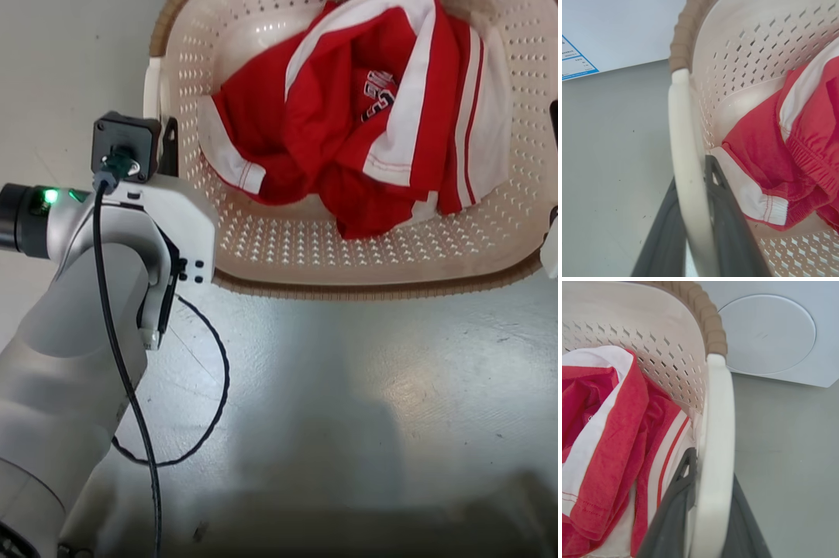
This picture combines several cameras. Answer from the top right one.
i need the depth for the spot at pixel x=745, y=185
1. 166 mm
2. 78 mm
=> 1
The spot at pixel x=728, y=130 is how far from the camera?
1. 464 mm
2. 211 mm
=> 2
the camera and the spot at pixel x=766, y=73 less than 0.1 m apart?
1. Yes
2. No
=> 2
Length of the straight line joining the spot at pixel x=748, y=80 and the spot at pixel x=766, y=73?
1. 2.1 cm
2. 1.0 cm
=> 1
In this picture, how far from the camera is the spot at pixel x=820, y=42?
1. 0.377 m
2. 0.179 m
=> 2
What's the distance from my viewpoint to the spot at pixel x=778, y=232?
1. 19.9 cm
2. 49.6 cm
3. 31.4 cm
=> 1
